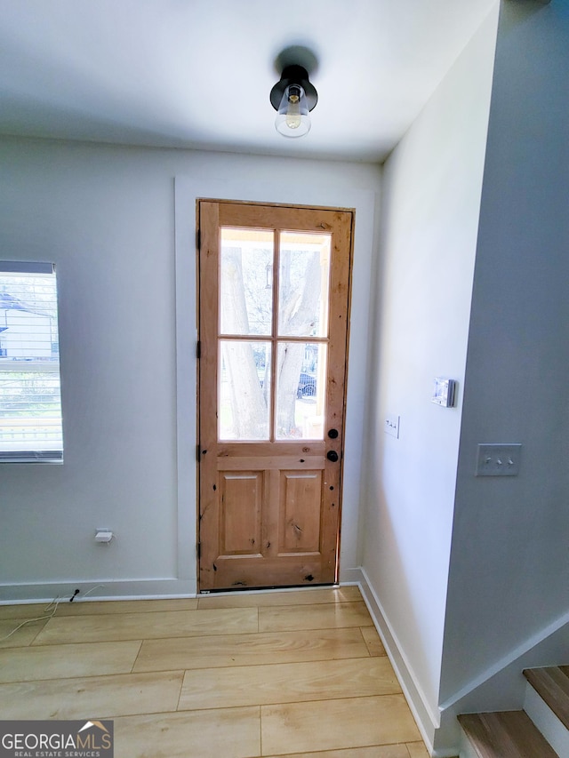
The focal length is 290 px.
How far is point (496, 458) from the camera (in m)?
0.995
